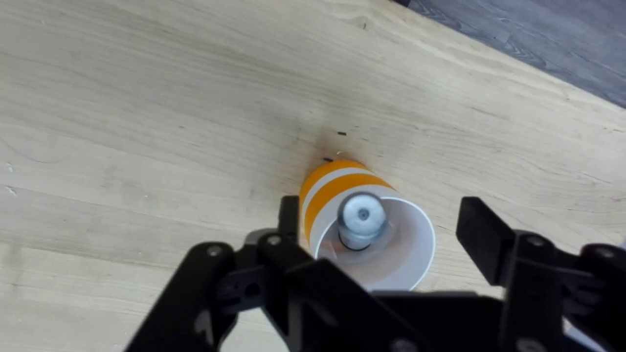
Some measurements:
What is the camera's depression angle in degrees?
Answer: About 68 degrees
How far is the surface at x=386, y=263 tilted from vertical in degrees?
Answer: About 3 degrees
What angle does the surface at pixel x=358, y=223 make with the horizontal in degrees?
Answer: About 28 degrees
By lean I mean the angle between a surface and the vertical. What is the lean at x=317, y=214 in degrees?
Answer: About 1 degree
